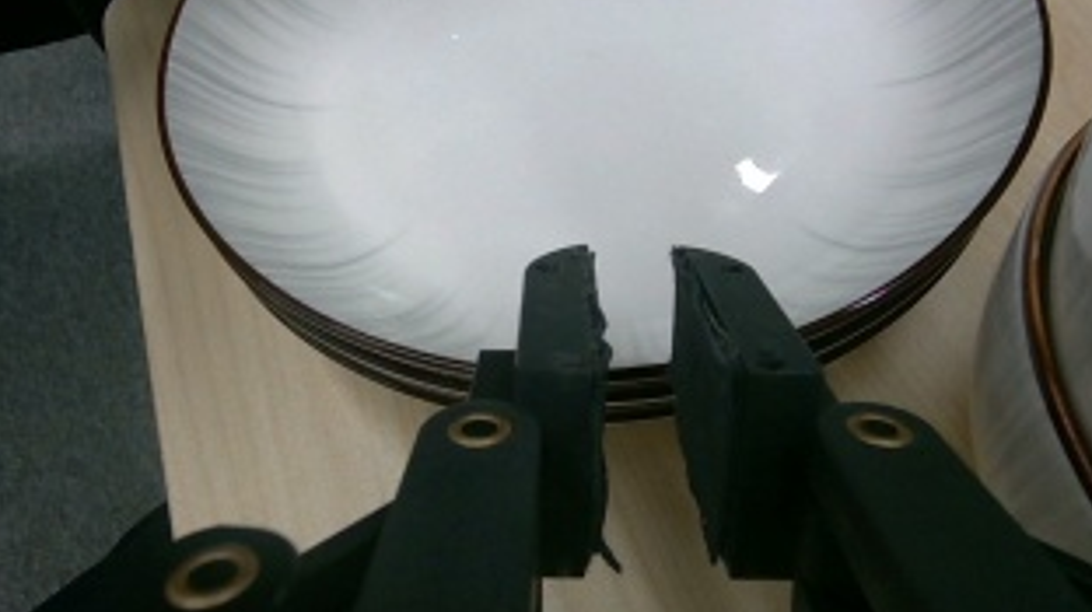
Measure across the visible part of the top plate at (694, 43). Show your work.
Actual size ≈ 16.8 cm
Edge pixels: (162, 103), (1041, 103)
Apparent size = 1041 − 162 = 879 px
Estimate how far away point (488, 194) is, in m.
0.177
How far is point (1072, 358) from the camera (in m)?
0.086
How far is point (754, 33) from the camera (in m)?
0.196
